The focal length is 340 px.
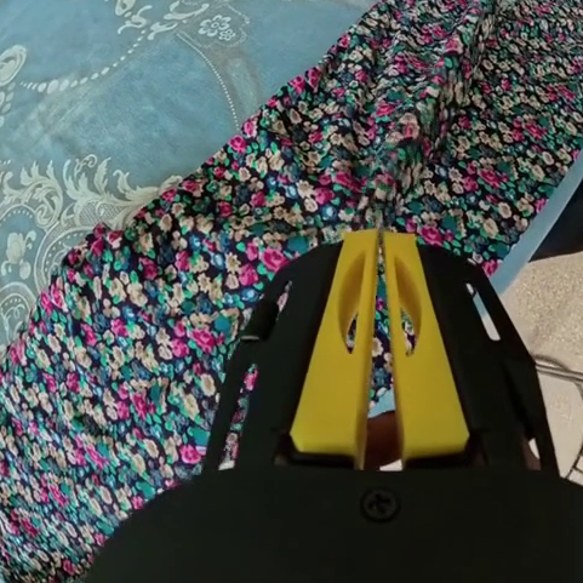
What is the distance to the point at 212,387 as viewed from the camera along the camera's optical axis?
0.267 metres

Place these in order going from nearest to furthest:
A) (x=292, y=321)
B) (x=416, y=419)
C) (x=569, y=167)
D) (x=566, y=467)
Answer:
(x=416, y=419)
(x=292, y=321)
(x=569, y=167)
(x=566, y=467)

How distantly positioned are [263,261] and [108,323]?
14.0 cm

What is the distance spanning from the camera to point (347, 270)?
0.102 m

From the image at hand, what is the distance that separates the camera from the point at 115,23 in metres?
0.360

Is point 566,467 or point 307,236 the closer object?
point 307,236

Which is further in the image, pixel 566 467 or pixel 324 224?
pixel 566 467

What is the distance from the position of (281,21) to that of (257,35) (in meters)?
0.035

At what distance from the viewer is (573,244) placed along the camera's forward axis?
426 mm

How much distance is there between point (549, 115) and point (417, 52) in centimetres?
15.9

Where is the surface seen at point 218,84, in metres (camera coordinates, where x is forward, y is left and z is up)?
(0.323, 0.088, 0.212)

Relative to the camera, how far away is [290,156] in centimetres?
27.7

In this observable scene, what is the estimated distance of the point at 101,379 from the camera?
27.8cm

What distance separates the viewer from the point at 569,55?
0.834ft

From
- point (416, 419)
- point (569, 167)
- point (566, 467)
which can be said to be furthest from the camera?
point (566, 467)

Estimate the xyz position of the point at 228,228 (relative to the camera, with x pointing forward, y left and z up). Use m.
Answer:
(0.270, 0.051, 0.048)

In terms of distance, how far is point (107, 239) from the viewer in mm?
261

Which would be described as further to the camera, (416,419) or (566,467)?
(566,467)

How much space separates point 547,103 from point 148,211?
0.409 m

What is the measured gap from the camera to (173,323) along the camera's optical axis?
0.270 meters

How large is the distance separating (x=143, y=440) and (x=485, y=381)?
0.289 meters

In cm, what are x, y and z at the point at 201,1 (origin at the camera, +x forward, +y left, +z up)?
(34.6, 14.4, 36.3)

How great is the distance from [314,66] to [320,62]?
0.022 meters
